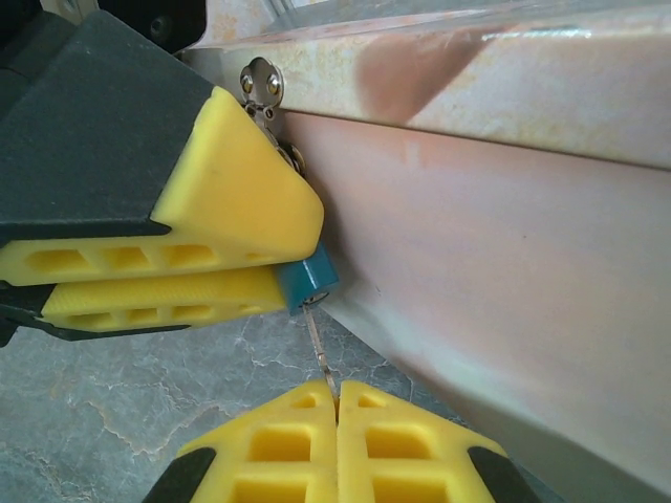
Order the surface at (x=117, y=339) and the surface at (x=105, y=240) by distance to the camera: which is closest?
surface at (x=105, y=240)
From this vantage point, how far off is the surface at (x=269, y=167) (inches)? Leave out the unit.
3.6
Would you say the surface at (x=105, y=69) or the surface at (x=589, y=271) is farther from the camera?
surface at (x=105, y=69)
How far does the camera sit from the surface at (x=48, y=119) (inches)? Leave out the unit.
2.9
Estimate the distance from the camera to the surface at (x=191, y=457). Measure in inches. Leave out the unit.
2.4
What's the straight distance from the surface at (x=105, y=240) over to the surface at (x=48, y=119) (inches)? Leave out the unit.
0.9
